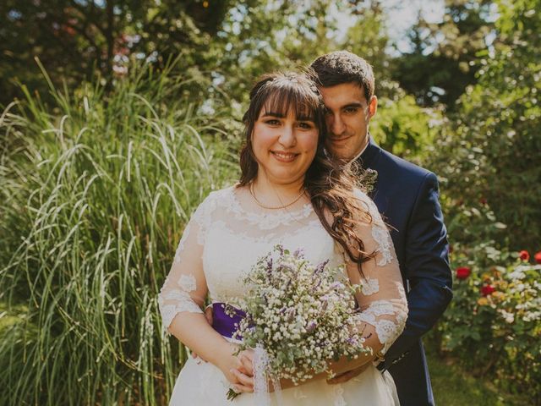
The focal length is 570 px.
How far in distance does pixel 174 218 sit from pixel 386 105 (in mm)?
5138

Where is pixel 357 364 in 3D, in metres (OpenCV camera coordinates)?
(0.31, 0.58, 2.04)

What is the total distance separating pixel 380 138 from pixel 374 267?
5.50 m

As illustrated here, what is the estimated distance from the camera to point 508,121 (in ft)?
19.5

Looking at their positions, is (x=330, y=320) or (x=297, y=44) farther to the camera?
(x=297, y=44)

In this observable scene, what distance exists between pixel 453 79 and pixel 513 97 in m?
17.8

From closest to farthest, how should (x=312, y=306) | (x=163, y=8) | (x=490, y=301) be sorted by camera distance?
(x=312, y=306), (x=490, y=301), (x=163, y=8)

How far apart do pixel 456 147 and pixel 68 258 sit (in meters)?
4.22

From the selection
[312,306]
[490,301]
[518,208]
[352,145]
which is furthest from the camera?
[518,208]

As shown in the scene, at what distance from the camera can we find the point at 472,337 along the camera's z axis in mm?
4238

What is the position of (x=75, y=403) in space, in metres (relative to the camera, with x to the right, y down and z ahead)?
(-1.16, 1.19, 3.39)

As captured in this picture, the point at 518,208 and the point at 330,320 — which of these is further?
the point at 518,208

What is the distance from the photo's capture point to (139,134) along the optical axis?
4.12m

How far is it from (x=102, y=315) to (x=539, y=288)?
292 cm

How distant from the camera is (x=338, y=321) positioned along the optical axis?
5.68ft

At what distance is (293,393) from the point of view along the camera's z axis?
2.13m

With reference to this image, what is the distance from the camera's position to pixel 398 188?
8.02 feet

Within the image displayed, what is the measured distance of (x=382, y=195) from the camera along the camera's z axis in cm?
247

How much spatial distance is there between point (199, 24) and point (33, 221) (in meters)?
5.93

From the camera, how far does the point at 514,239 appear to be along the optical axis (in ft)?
19.1

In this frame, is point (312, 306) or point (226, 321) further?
point (226, 321)

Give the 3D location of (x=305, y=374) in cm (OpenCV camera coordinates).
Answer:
(12, 58, 195)

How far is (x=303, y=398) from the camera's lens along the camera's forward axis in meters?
2.14
